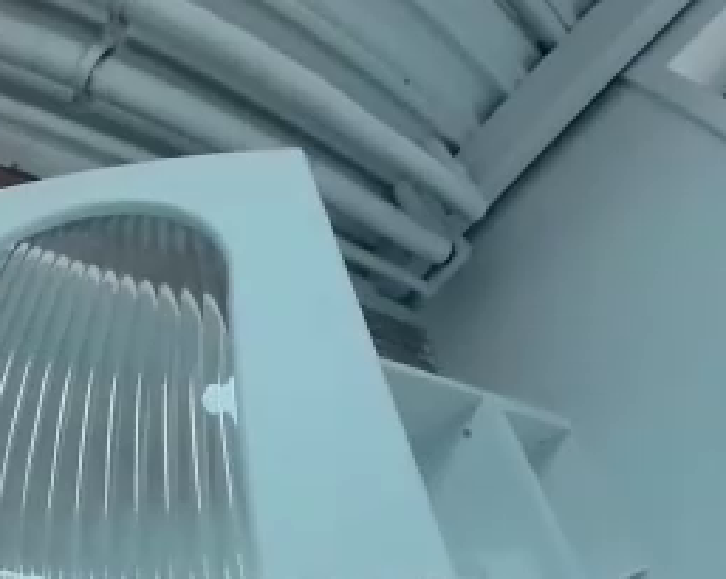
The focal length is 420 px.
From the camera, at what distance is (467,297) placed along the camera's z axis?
1.47 m

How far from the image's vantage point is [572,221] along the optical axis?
4.095 ft

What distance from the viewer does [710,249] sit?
89.0cm

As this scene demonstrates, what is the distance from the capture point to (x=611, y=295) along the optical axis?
1056 millimetres

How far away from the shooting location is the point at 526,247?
1.35m

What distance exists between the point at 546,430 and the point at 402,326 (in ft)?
2.65

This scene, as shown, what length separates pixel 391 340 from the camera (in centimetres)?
142.4

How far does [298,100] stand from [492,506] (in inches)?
35.81

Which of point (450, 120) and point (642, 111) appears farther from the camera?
point (450, 120)

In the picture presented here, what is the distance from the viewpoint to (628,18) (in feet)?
3.90

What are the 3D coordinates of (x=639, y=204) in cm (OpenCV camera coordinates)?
(77.0, -26.5, 108.8)

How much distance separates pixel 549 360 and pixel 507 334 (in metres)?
0.18

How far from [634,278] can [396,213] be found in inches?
26.36

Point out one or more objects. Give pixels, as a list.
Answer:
- ribbed glass panel (60, 425)

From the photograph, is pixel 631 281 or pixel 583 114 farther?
pixel 583 114

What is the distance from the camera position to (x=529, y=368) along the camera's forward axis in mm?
1170

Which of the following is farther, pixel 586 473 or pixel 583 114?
pixel 583 114

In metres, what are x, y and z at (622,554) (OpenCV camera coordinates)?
(0.501, 0.490, 0.628)
